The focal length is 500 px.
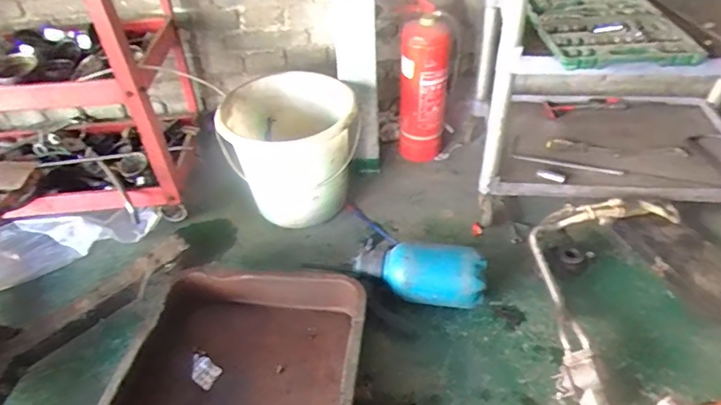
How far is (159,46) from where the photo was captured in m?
1.235

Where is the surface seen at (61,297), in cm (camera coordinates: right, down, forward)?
(-70.9, 22.4, 118.0)

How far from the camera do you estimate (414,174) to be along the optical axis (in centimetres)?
145.4

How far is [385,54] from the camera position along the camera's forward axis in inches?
56.07

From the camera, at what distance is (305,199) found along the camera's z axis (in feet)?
4.004

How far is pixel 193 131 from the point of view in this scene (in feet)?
4.631

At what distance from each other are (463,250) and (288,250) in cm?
43.3

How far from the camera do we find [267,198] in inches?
51.11

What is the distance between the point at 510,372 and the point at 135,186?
992 mm

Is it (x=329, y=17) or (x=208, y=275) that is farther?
(x=329, y=17)

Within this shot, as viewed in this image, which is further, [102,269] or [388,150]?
[388,150]

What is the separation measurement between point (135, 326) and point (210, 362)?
207 millimetres

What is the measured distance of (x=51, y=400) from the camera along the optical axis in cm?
95.9

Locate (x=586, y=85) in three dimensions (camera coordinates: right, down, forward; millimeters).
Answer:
(702, -363, 1545)

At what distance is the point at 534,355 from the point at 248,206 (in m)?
0.801

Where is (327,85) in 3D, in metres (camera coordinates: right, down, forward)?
(-0.086, -0.301, 1.280)

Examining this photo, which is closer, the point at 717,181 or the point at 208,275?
the point at 208,275

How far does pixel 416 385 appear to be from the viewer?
0.982m

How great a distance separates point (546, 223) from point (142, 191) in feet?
3.197

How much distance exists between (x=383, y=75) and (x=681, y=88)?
0.917 meters

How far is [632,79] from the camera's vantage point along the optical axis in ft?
5.003

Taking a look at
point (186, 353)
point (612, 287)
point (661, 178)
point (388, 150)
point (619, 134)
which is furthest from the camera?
point (388, 150)

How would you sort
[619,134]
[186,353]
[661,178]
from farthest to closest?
[619,134], [661,178], [186,353]
